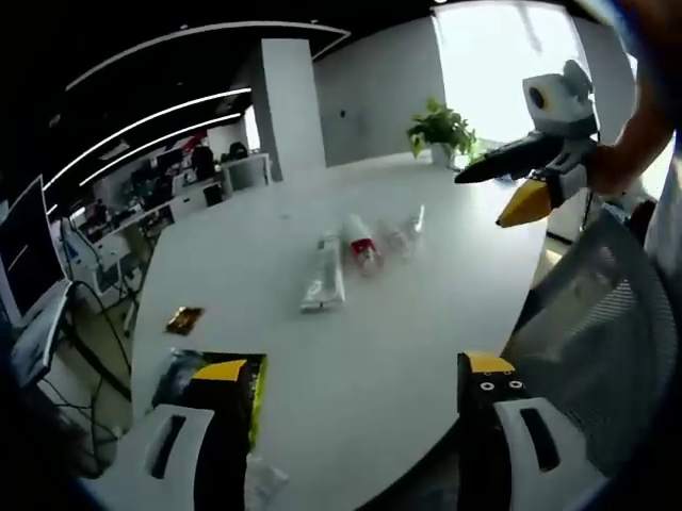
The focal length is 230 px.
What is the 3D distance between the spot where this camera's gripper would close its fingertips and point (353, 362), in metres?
0.106

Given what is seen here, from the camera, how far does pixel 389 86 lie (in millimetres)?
2323

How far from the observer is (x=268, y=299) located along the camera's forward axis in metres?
0.313

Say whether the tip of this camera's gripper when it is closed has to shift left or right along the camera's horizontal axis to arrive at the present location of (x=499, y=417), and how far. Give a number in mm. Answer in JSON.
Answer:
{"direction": "right", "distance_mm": 53}

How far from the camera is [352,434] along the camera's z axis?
14.5cm

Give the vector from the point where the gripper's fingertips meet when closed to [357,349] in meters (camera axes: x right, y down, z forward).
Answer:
(0.015, 0.049, 0.100)

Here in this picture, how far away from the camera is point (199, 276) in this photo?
0.395 m

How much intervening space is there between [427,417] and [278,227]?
20.37 inches

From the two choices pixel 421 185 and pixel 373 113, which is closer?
pixel 421 185

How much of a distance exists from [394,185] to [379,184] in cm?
5.8

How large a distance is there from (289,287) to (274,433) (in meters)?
0.217

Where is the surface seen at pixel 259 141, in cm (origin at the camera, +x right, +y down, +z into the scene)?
(-122.6, -163.7, 277.2)

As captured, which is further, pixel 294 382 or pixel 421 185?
pixel 421 185

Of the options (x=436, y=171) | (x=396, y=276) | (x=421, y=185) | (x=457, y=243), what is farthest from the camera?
(x=436, y=171)

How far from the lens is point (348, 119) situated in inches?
120.09

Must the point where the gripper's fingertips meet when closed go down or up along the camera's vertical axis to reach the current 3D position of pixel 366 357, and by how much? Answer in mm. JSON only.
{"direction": "down", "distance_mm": 54}

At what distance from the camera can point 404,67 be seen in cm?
203.1

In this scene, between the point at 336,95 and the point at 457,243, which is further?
the point at 336,95

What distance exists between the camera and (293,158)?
9.020 feet

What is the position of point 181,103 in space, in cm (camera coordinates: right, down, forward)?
(-340.5, -316.1, 294.6)

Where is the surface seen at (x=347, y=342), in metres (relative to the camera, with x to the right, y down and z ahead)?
(0.003, 0.095, 0.236)

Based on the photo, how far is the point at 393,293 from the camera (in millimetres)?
294

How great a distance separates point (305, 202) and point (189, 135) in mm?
5443

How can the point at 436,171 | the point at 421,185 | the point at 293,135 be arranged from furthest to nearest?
the point at 293,135 > the point at 436,171 > the point at 421,185

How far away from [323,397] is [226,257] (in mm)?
388

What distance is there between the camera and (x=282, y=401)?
6.96 inches

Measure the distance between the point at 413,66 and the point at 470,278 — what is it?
9.627 feet
